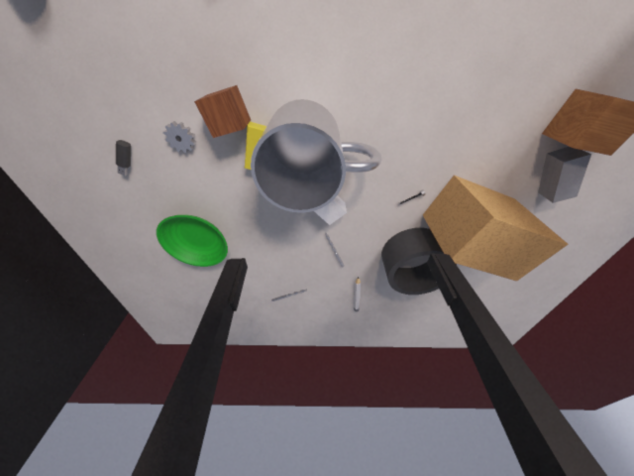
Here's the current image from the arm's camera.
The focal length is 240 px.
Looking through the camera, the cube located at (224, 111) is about 21.7 centimeters away.
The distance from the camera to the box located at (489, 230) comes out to 23.0 centimeters.
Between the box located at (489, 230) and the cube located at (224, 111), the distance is 27.1 centimeters.
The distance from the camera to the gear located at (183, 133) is 25.4 centimeters.
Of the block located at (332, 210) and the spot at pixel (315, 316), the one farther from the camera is the spot at pixel (315, 316).
